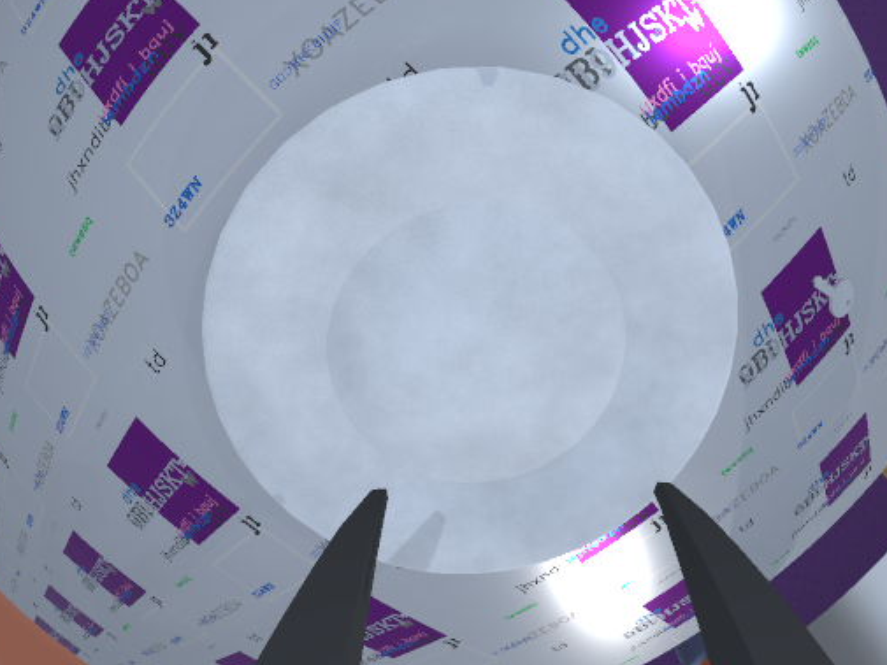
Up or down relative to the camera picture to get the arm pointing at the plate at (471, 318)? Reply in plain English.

Up, in the camera frame.

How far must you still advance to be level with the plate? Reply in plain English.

The plate is 78 millimetres ahead.

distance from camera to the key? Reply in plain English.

That's 191 millimetres.

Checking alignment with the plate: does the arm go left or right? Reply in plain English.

left

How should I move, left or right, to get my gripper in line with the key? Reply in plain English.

Pretty sure it's right.

